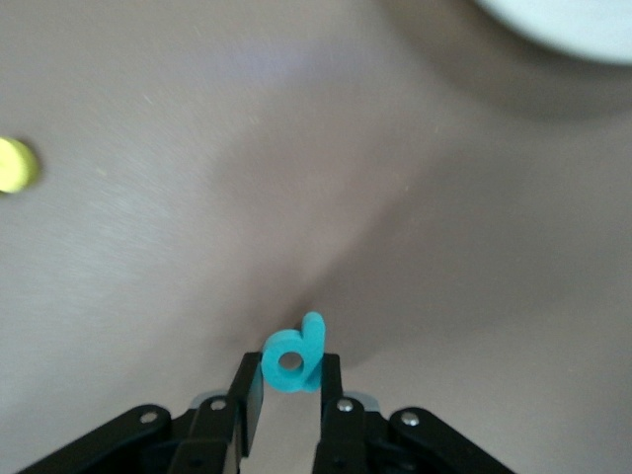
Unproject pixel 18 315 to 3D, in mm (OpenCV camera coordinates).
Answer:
(-126, 32, 159)

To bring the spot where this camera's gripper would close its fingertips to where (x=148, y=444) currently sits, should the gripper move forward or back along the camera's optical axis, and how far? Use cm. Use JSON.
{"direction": "back", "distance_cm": 6.1}

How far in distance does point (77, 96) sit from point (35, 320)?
0.311 feet

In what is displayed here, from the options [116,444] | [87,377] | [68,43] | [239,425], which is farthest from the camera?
[87,377]

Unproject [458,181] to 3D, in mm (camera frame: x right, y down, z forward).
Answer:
(60, -25, 163)

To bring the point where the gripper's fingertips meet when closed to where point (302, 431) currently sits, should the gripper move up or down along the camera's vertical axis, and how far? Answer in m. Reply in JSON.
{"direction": "down", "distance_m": 0.031}

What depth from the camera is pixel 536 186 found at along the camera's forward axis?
0.166 meters

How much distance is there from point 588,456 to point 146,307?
0.751ft

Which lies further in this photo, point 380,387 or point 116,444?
point 380,387

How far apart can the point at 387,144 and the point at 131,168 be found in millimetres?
104

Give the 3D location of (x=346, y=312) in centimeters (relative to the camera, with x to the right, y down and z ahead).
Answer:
(1.2, 3.3, 17.0)

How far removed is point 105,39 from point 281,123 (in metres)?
0.073

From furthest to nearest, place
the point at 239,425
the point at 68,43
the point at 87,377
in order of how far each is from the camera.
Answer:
the point at 87,377
the point at 68,43
the point at 239,425

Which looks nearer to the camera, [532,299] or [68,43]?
[68,43]

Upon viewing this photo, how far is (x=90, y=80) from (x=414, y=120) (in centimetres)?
12.8

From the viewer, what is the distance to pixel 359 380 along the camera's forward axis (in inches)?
6.96

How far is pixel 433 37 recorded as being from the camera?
5.95 inches

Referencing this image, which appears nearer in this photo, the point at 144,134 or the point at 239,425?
the point at 239,425

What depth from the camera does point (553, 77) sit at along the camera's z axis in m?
0.157

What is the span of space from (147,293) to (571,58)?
202mm

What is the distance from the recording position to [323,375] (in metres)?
0.139

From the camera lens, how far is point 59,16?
0.463 feet

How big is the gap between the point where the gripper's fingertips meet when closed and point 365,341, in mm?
36

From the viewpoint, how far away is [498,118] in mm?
159

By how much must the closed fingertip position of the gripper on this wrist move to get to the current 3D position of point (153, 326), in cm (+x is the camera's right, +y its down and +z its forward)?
(-6.0, -2.2, 0.1)

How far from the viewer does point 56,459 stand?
9.4 cm

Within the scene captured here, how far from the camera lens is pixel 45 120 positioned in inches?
5.78
